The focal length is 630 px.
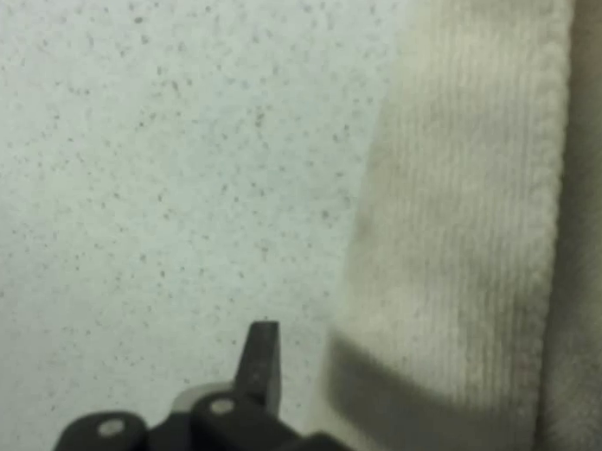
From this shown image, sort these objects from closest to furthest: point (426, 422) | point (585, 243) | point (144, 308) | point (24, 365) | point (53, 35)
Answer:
point (585, 243)
point (426, 422)
point (53, 35)
point (144, 308)
point (24, 365)

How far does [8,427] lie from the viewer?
0.337m

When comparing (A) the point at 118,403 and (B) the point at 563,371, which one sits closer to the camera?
(B) the point at 563,371

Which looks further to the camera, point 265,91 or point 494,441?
point 265,91

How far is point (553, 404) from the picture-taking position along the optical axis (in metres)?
0.165

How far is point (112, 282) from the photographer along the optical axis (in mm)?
249

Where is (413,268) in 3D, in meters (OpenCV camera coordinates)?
(0.029, 0.011, 0.163)

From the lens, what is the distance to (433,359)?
162mm

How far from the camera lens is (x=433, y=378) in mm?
163

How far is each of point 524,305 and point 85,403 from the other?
0.217m

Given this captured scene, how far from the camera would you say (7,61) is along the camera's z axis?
23.7cm

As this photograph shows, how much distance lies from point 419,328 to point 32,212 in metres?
0.172

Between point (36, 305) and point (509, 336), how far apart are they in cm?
21.2

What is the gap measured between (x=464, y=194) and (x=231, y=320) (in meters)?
0.104

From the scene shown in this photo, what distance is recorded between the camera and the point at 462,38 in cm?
14.3

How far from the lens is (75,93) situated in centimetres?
22.4

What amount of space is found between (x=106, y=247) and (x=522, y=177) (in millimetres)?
161

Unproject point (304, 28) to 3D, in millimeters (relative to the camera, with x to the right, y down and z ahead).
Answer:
(1, -52, 170)

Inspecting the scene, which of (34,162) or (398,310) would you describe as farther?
(34,162)

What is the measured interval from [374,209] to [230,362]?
9.2 centimetres

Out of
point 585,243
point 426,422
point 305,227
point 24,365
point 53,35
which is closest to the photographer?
point 585,243

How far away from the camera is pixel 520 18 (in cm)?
13.5

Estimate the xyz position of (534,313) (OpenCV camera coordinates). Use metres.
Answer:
(0.056, 0.021, 0.149)
